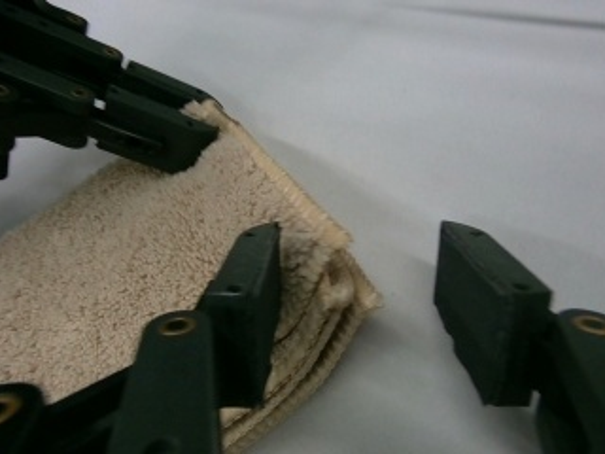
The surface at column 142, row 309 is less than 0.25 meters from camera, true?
yes
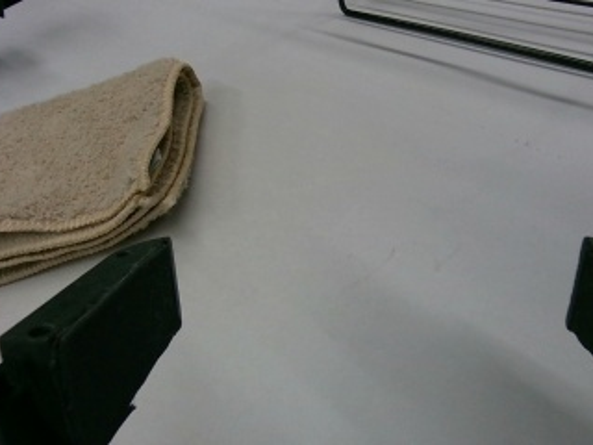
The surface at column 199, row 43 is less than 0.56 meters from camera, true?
yes
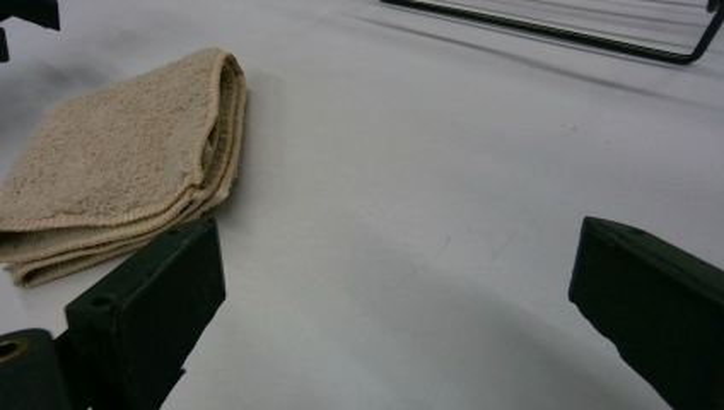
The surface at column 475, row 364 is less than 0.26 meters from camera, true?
yes
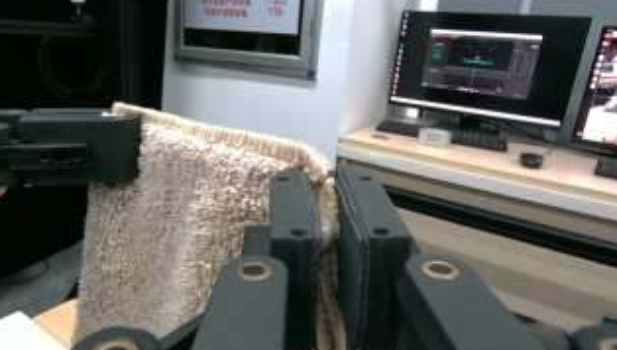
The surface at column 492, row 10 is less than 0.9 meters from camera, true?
no
